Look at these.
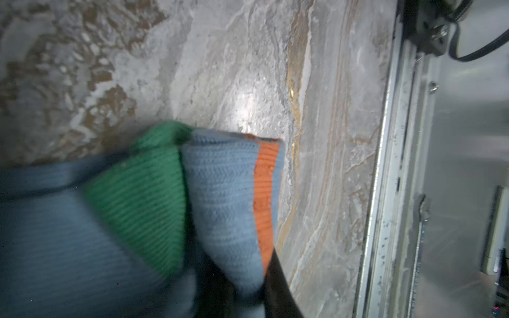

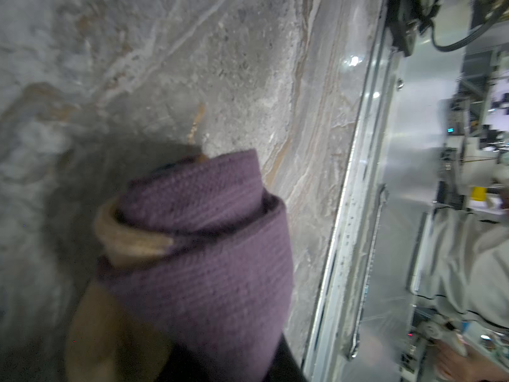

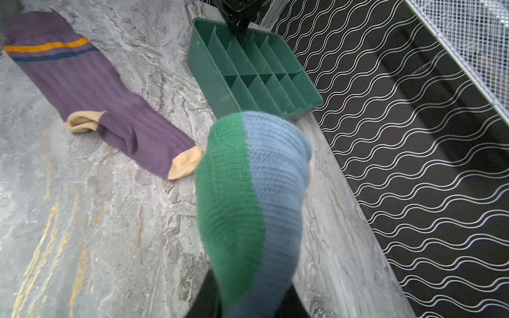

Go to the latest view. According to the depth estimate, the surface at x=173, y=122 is 32 cm from the camera.
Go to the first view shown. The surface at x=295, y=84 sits 11 cm from the camera.
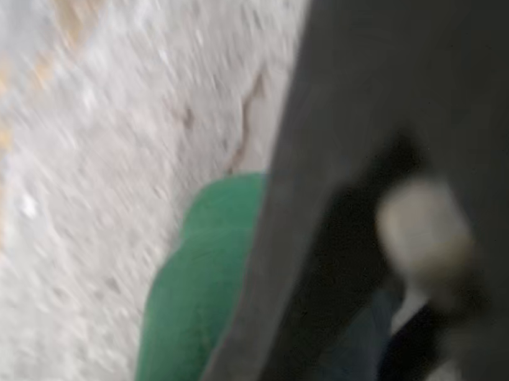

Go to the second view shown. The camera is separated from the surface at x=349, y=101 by 17 cm.
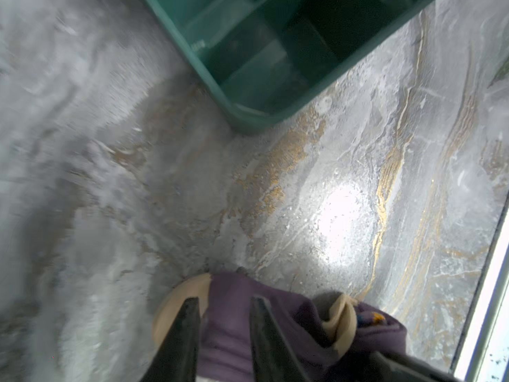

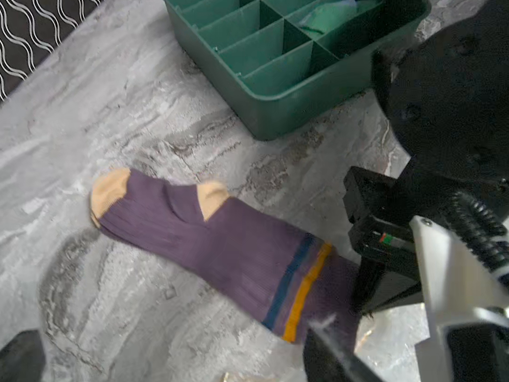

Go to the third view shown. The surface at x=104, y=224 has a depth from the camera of 22 cm.
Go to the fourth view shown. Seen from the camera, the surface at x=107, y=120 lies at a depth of 9 cm.
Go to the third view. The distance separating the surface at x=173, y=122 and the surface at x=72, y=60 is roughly 16 cm.
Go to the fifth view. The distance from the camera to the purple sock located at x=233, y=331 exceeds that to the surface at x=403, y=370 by 7 cm.
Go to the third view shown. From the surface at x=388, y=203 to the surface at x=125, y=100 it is 67 cm.
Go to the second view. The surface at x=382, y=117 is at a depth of 23 cm.
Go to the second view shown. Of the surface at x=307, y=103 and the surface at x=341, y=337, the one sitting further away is the surface at x=341, y=337.
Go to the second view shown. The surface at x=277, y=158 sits 12 cm from the camera.
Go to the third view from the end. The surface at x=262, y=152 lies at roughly 11 cm from the camera.
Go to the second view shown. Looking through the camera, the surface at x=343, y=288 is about 22 cm away.
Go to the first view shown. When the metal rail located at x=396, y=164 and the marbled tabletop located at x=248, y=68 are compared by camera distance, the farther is the metal rail.
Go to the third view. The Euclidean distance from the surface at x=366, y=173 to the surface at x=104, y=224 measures 63 cm.
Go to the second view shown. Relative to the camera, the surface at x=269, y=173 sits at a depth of 11 cm.
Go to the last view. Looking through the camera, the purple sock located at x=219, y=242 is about 36 cm away.
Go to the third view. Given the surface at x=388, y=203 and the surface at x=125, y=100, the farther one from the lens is the surface at x=388, y=203.
